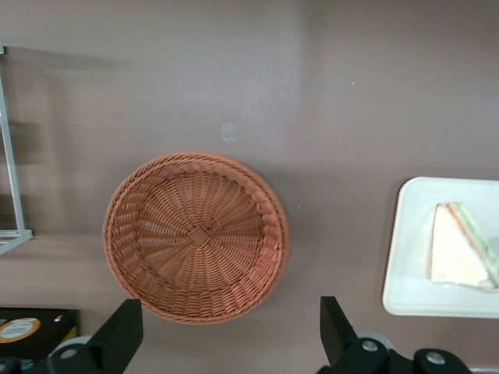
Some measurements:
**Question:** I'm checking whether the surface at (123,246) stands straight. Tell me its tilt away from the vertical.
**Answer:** About 31 deg.

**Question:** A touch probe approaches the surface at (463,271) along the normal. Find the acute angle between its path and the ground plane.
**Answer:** About 27 deg.

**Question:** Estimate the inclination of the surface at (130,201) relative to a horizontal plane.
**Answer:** About 61 deg.

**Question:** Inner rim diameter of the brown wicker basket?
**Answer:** About 27 centimeters.

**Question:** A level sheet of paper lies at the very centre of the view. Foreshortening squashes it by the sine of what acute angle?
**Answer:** About 79 deg.

